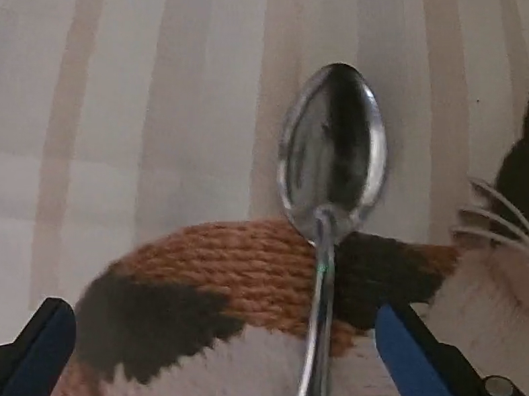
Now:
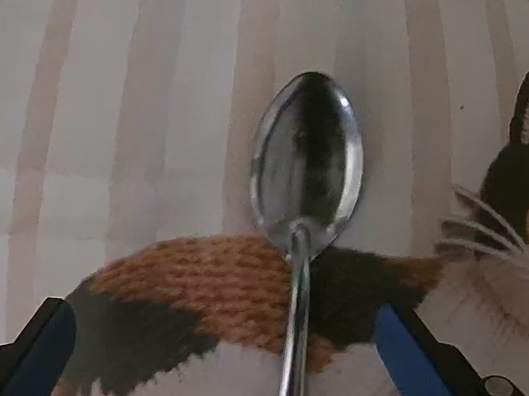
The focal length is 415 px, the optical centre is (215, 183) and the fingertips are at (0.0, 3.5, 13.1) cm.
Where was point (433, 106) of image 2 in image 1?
[450, 99]
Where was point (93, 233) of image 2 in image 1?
[121, 218]
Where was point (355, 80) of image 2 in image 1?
[376, 73]
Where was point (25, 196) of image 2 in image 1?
[50, 182]
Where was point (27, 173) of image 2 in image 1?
[53, 160]
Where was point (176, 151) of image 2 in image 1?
[204, 139]
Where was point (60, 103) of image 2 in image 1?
[86, 92]
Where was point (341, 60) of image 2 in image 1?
[362, 54]
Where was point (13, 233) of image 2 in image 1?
[38, 219]
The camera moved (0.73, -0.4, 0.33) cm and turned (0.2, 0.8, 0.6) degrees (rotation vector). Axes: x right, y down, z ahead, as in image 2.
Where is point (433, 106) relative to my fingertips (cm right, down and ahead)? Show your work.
Match in image 1: (450, 99)
Lens distortion: too large to triangulate
Depth ≈ 13.4 cm
Right of the camera ≈ 7.9 cm
Down from the camera ≈ -2.8 cm
From the fingertips = (right, down, depth) - fingertips = (7.9, -2.8, 13.4) - (0.0, 3.5, 13.1) = (7.9, -6.3, 0.3) cm
If I closed now, would that point be between the fingertips? no
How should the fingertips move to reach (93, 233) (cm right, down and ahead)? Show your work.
Match in image 1: (121, 218)
Lens distortion: too large to triangulate
Depth ≈ 13.7 cm
Right of the camera ≈ -4.2 cm
Down from the camera ≈ 1.7 cm
From the fingertips = (right, down, depth) - fingertips = (-4.2, 1.7, 13.7) - (0.0, 3.5, 13.1) = (-4.2, -1.8, 0.6) cm
If I closed now, would that point be between the fingertips? maybe
